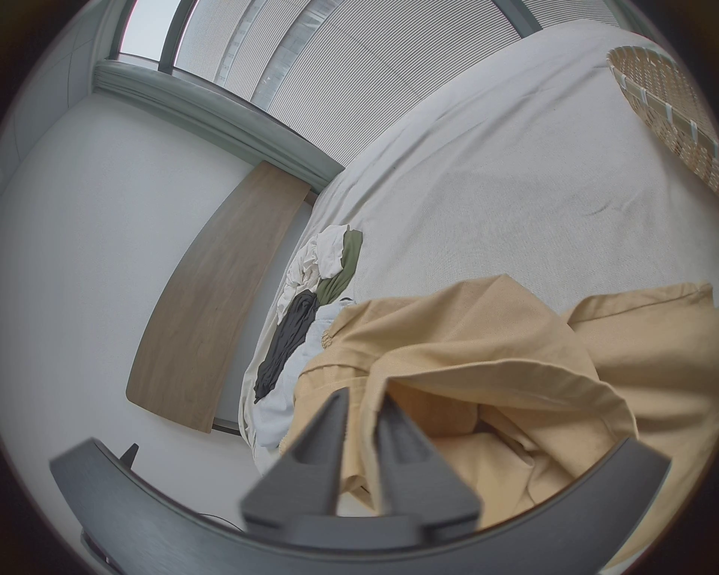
**Question:** distance the surface at column 475, row 264 and the surface at column 349, row 158
Give it in millimeters.
**Answer:** ~1223 millimeters

**Question:** I'm wondering how far the surface at column 300, row 142 is from the surface at column 325, row 140. Give it in millimeters.
**Answer:** About 162 millimeters, straight-line.

**Question:** Who is nearer to the camera, the surface at column 349, row 158 or the surface at column 210, row 417?
**Answer:** Pretty sure it's the surface at column 210, row 417.

**Question:** i need the depth for the surface at column 325, row 140
Give it in millimeters.
**Answer:** It's about 1019 millimeters away.

